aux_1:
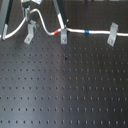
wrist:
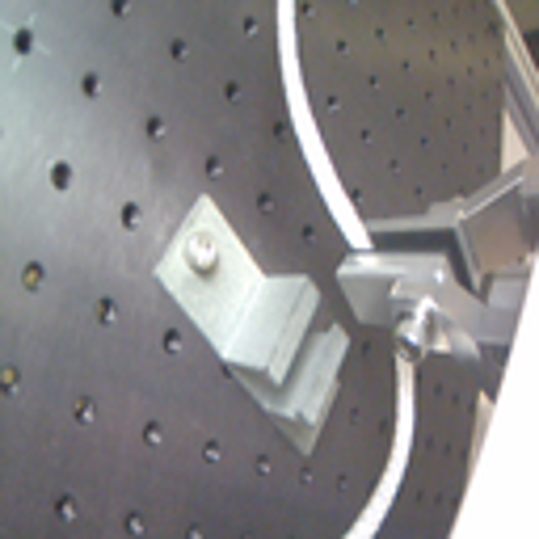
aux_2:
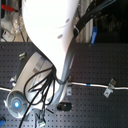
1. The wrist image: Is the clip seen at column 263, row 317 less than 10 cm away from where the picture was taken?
no
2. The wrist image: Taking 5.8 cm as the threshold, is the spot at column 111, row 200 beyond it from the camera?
yes
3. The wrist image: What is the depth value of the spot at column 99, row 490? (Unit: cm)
13.1 cm
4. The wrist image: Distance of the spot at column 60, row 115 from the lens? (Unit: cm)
12.6 cm
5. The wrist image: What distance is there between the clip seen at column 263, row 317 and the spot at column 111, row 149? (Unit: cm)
6.7 cm
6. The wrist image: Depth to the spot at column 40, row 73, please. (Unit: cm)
12.1 cm
